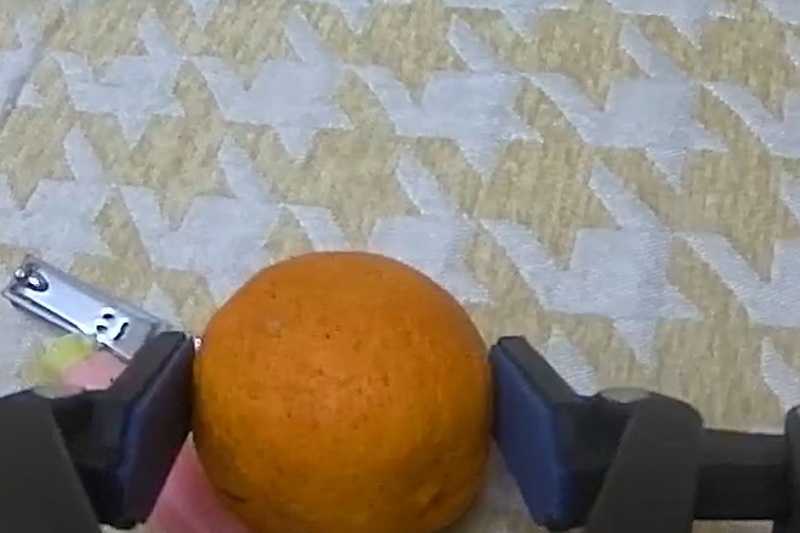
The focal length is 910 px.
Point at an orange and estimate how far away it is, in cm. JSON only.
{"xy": [341, 414], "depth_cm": 11.9}
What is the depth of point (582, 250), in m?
0.194
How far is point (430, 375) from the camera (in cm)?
12.3
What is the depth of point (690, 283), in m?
0.184
